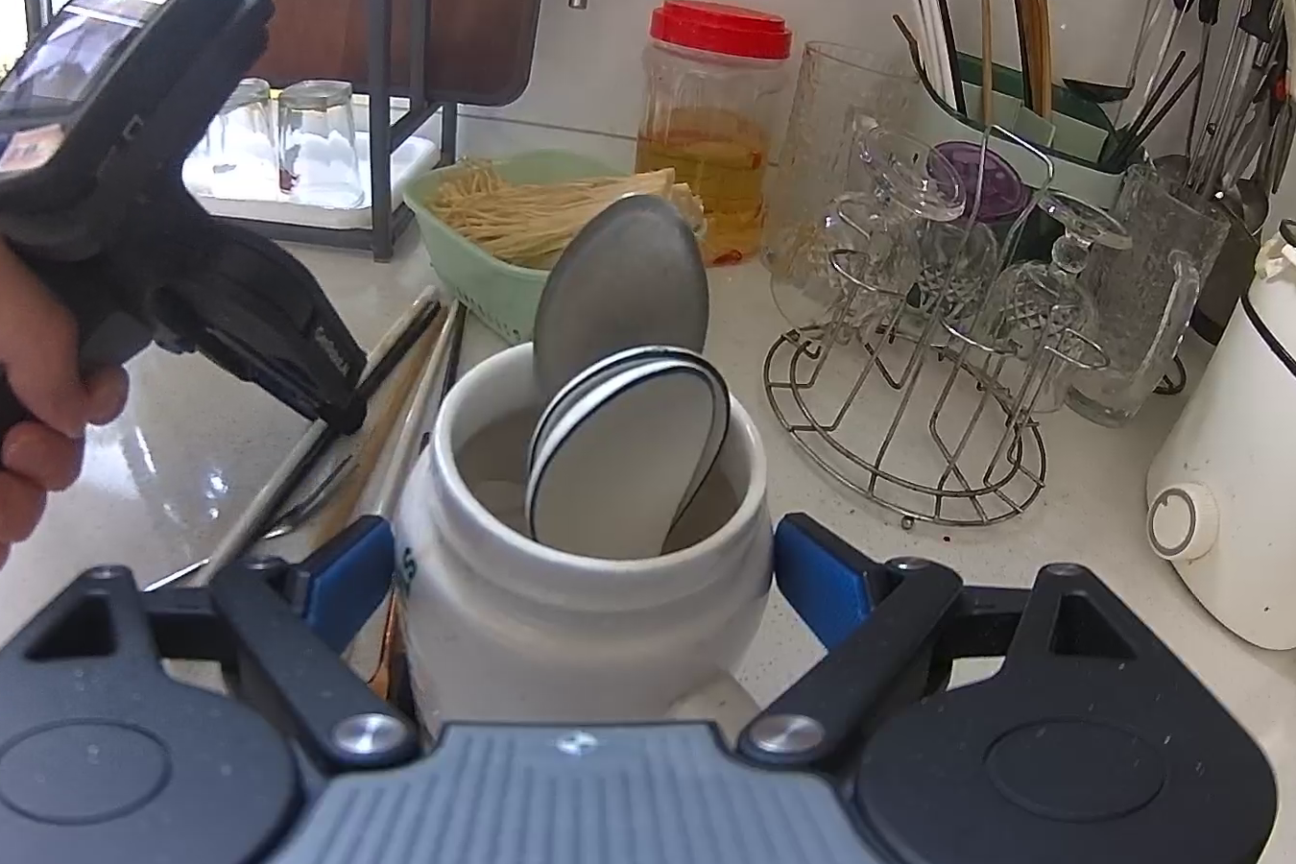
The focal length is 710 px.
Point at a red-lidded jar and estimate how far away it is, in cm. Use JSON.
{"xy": [715, 61], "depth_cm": 40.1}
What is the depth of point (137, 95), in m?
0.130
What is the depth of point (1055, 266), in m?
0.311
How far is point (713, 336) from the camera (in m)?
0.402
